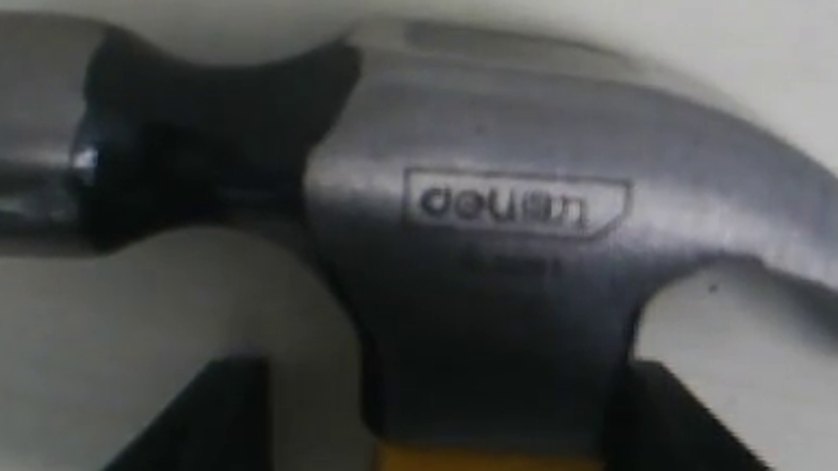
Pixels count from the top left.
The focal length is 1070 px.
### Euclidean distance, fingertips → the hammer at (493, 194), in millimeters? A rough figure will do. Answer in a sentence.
That's about 40mm.

